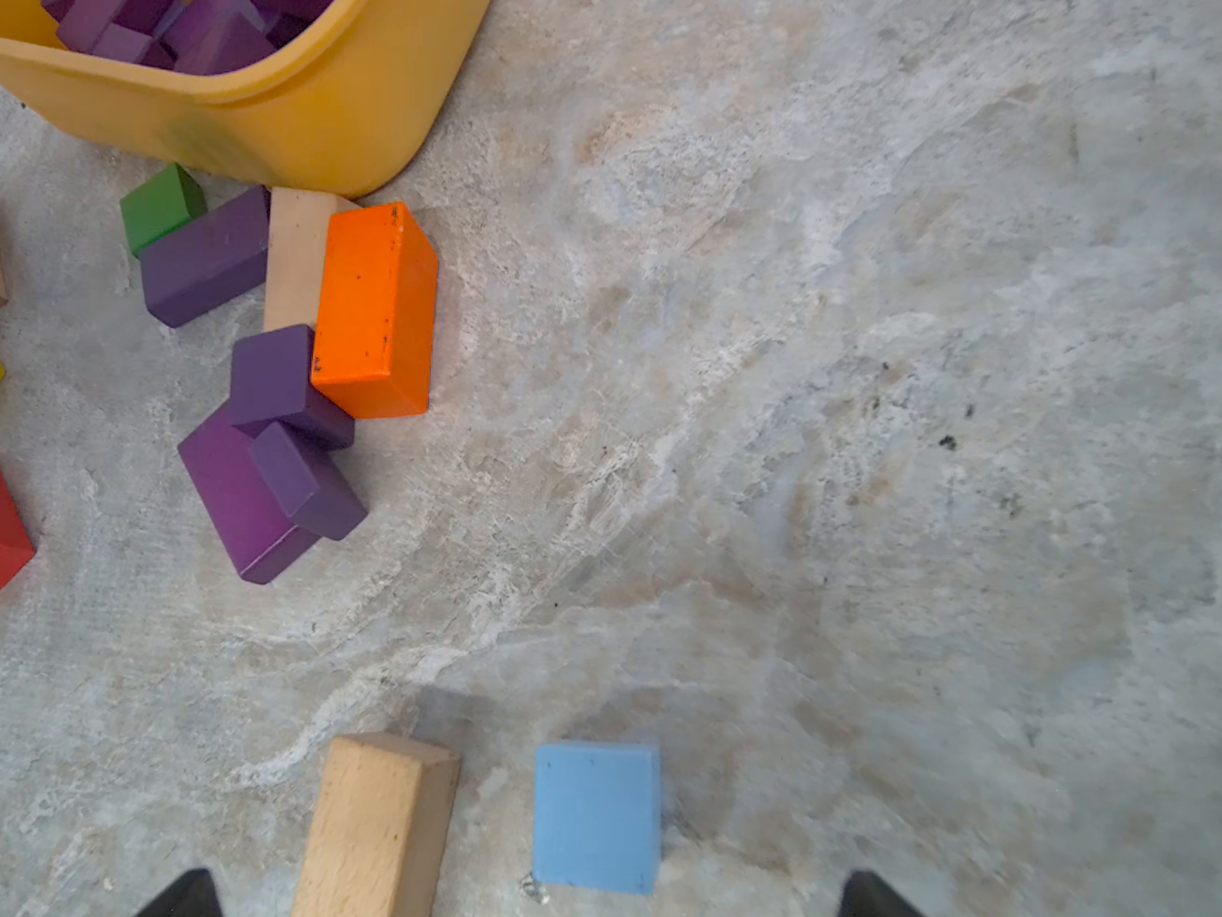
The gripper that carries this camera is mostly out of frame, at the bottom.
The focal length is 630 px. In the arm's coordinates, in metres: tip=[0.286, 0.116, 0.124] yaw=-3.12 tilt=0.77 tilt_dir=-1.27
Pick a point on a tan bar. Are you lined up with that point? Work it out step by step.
Tan bar: at (372, 870)
Where the gripper would land if it went straight down: (626, 827)
Error right in the picture ≈ -0.075 m
Error up in the picture ≈ -0.014 m
Picture right, in the arm's axes = (cos(yaw), sin(yaw)) = (cos(-3.12), sin(-3.12)) = (-1.000, -0.022)
Picture up, in the arm's axes = (-sin(yaw), cos(yaw)) = (0.022, -1.000)
Move = error right × picture right + error up × picture up = -0.075 × (-1.000, -0.022) + (-0.014) × (0.022, -1.000) = (0.075, 0.016) m
New position = tip + move = (0.286, 0.116) + (0.075, 0.016) = (0.361, 0.132) m
Length of the move = √(0.075² + 0.016²) = 0.077 m
Lined up (within 0.02 m)? 0.077 ≥ 0.02, so no
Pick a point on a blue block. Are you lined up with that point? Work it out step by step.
Blue block: at (595, 820)
Where the gripper would land if it went straight down: (626, 827)
Error right in the picture ≈ -0.008 m
Error up in the picture ≈ 0.001 m
Picture right, in the arm's axes = (cos(yaw), sin(yaw)) = (cos(-3.12), sin(-3.12)) = (-1.000, -0.022)
Picture up, in the arm's axes = (-sin(yaw), cos(yaw)) = (0.022, -1.000)
Move = error right × picture right + error up × picture up = -0.008 × (-1.000, -0.022) + 0.001 × (0.022, -1.000) = (0.008, -0.001) m
New position = tip + move = (0.286, 0.116) + (0.008, -0.001) = (0.294, 0.115) m
Length of the move = √(0.008² + (-0.001)²) = 0.008 m
Lined up (within 0.02 m)? 0.008 < 0.02, so yes
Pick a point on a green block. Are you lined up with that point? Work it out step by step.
Green block: at (163, 207)
Where the gripper would land if it went straight down: (626, 827)
Error right in the picture ≈ -0.203 m
Error up in the picture ≈ 0.236 m
Picture right, in the arm's axes = (cos(yaw), sin(yaw)) = (cos(-3.12), sin(-3.12)) = (-1.000, -0.022)
Picture up, in the arm's axes = (-sin(yaw), cos(yaw)) = (0.022, -1.000)
Move = error right × picture right + error up × picture up = -0.203 × (-1.000, -0.022) + 0.236 × (0.022, -1.000) = (0.208, -0.232) m
New position = tip + move = (0.286, 0.116) + (0.208, -0.232) = (0.494, -0.116) m
Length of the move = √(0.208² + (-0.232)²) = 0.312 m
Lined up (within 0.02 m)? 0.312 ≥ 0.02, so no
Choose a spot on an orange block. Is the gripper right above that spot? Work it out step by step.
Orange block: at (375, 312)
Where the gripper would land if it went straight down: (626, 827)
Error right in the picture ≈ -0.083 m
Error up in the picture ≈ 0.157 m
Picture right, in the arm's axes = (cos(yaw), sin(yaw)) = (cos(-3.12), sin(-3.12)) = (-1.000, -0.022)
Picture up, in the arm's axes = (-sin(yaw), cos(yaw)) = (0.022, -1.000)
Move = error right × picture right + error up × picture up = -0.083 × (-1.000, -0.022) + 0.157 × (0.022, -1.000) = (0.086, -0.155) m
New position = tip + move = (0.286, 0.116) + (0.086, -0.155) = (0.372, -0.039) m
Length of the move = √(0.086² + (-0.155)²) = 0.177 m
Lined up (within 0.02 m)? 0.177 ≥ 0.02, so no
